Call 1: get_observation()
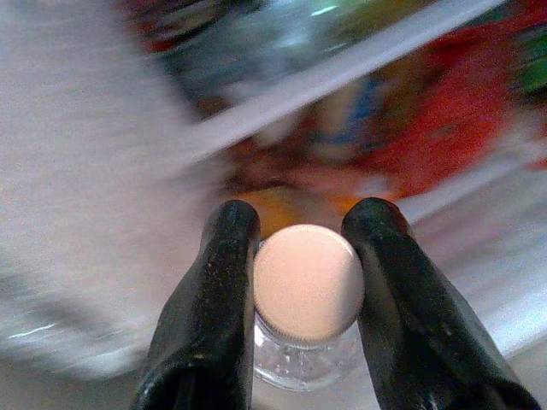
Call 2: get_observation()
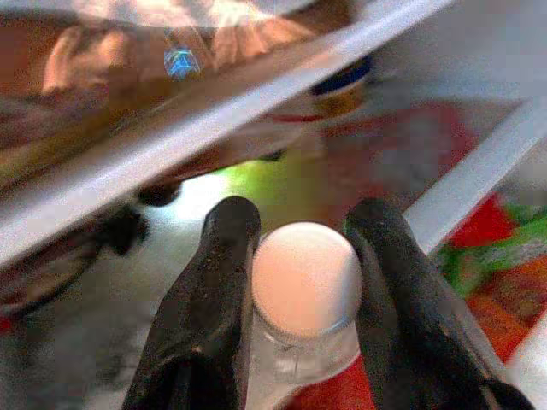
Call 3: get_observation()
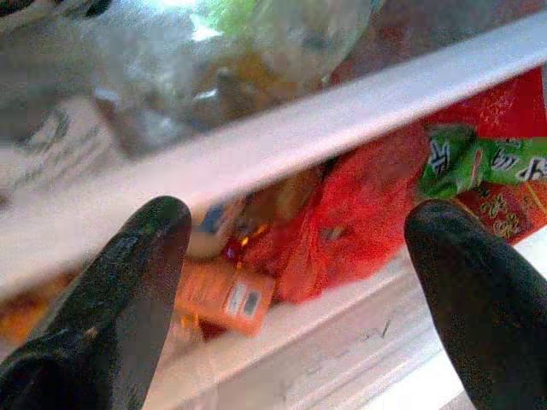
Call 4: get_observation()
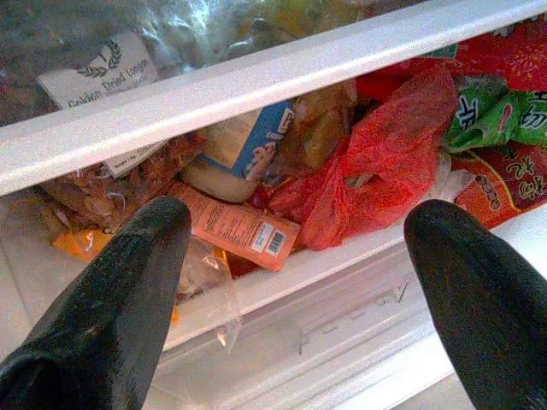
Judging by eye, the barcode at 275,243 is 12.3 inches from the camera.
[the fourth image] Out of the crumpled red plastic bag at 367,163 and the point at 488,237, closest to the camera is the point at 488,237.
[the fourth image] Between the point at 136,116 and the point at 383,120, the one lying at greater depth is the point at 383,120.
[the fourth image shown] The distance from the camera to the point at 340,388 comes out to 20.5 inches.
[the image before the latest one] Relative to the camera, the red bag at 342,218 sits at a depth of 11.5 inches.
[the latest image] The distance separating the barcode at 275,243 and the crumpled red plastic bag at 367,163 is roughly 4.2 inches.
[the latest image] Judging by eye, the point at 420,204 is 4.0 inches from the camera.
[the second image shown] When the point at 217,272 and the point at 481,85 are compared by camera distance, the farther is the point at 481,85.
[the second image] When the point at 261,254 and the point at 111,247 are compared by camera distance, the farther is the point at 111,247.
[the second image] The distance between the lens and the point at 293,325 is 3.1 inches.
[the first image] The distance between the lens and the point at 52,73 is 5.9 inches.
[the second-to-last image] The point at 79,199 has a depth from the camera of 4.9 inches.
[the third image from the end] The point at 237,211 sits 3.7 inches from the camera.
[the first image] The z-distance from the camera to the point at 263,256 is 3.4 inches.
